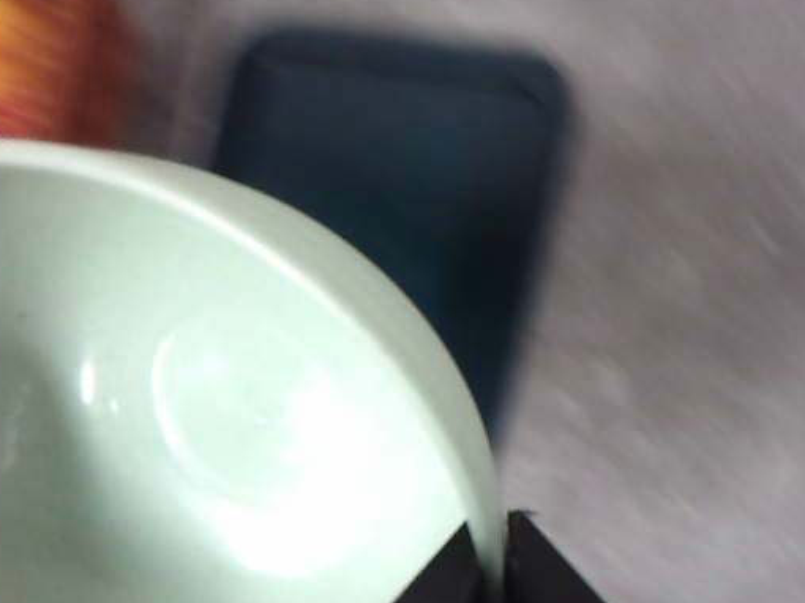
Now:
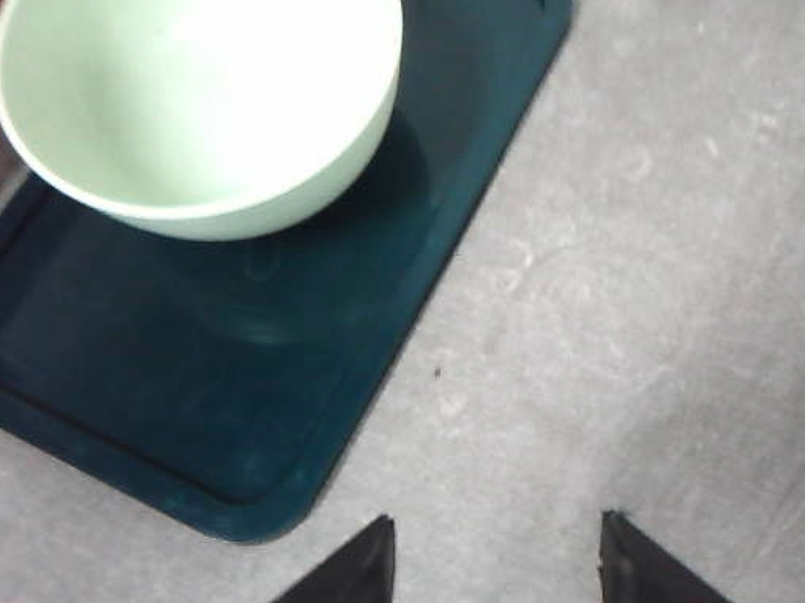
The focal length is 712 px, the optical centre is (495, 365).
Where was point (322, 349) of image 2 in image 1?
hidden
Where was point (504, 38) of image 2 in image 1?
[523, 174]
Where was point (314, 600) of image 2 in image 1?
on the gripper
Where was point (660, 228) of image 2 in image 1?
[727, 365]
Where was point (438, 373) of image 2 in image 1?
hidden
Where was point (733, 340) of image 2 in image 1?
out of view
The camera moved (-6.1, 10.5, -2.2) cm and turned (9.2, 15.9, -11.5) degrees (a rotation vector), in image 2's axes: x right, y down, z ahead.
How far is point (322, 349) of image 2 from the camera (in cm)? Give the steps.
In image 1: hidden, so can't triangulate
Depth ≈ 26.5 cm
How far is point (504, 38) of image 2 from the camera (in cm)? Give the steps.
In image 1: (523, 174)
Lens distortion: small
Without the rotation = (523, 174) rotated by (-9.2, -15.9, 11.5) degrees = (352, 279)
Disparity in y = 279 − 38 = 241 px
Pixels from centre = 279 − 365 = -86 px
Depth = (focal length × move down − pixels from centre × move ahead) ÷ disparity = (712 × 10.5 − (-86) × (-2.2)) ÷ 241 = (7476 − 189.2) ÷ 241 = 7286.8 ÷ 241 = 30.2 cm
